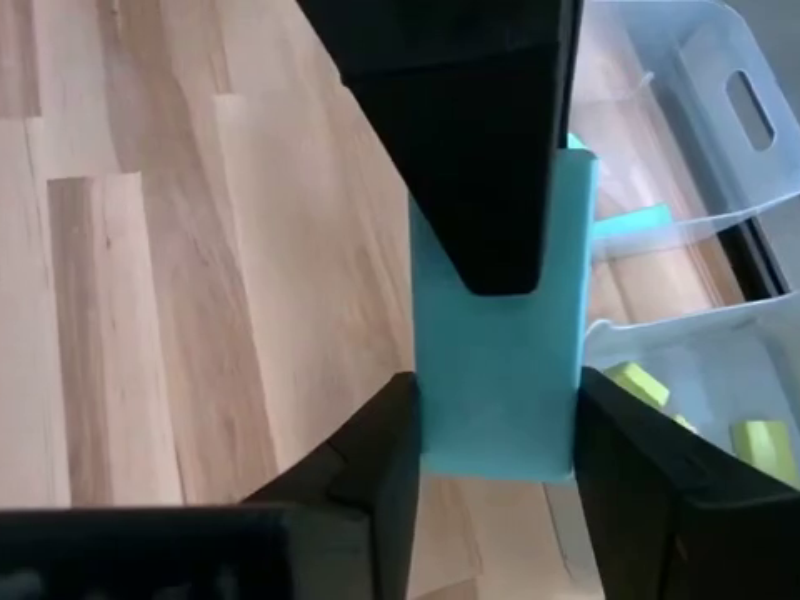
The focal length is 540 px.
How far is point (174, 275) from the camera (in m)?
0.28
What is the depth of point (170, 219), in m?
0.29
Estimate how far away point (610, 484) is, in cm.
7.7
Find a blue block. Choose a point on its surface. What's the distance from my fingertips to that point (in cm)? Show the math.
Where the fingertips would meet: pixel (494, 393), depth ≈ 10.9 cm
Blue block: pixel (495, 344), depth ≈ 8.9 cm
Forward = object depth - fingertip depth = 8.9 - 10.9 = -2.0 cm
Right of the fingertips ≈ -0.2 cm
Down from the fingertips ≈ -1.2 cm
Distance = √(forward² + right² + down²) = √((-2.0)² + (-0.2)² + (-1.2)²) = 2.3 cm
